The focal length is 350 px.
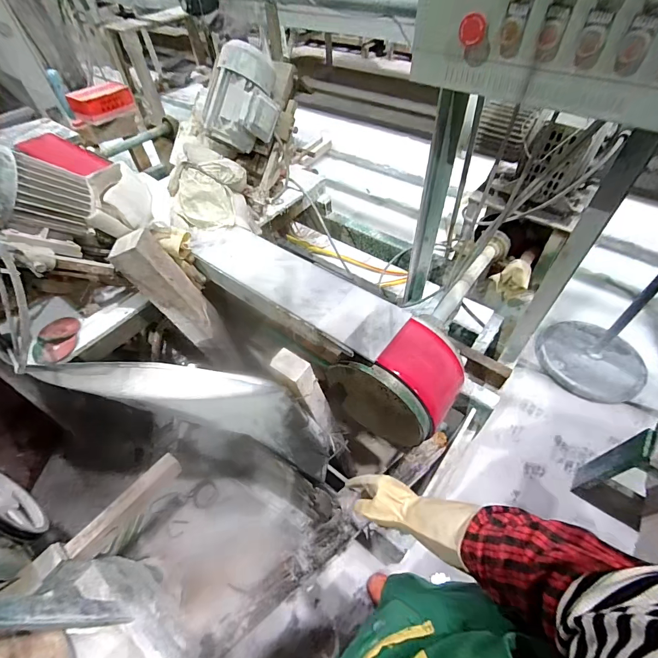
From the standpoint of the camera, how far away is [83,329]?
85.8 centimetres

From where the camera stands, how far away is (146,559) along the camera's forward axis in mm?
1163

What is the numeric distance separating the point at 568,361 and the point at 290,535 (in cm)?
130.0

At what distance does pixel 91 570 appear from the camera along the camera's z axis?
81.7 cm

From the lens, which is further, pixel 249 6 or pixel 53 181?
pixel 249 6

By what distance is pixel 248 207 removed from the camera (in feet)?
3.525

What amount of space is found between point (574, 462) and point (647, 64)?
1.252m

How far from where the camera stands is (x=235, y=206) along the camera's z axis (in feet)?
3.233

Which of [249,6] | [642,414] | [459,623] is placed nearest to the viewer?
[459,623]

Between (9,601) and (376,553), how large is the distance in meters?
0.918

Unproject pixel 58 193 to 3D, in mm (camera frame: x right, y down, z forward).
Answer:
(-560, -280, 733)

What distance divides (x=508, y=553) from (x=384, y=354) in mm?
416

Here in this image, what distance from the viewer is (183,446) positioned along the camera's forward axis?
1352mm

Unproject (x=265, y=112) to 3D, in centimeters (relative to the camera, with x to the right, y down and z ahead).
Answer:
(-16.5, -56.4, 92.3)

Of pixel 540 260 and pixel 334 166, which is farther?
pixel 334 166

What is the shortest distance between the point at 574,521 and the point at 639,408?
0.551 metres

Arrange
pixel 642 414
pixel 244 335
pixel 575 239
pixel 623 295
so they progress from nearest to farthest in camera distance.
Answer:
1. pixel 575 239
2. pixel 244 335
3. pixel 642 414
4. pixel 623 295

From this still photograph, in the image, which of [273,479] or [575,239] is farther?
[273,479]

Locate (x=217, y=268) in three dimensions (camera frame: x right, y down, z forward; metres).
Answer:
(-0.280, -0.151, 0.887)

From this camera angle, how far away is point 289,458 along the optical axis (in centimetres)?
109.6

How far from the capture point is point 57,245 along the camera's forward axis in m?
0.743

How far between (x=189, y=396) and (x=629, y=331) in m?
1.837

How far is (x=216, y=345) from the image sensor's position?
103.4cm
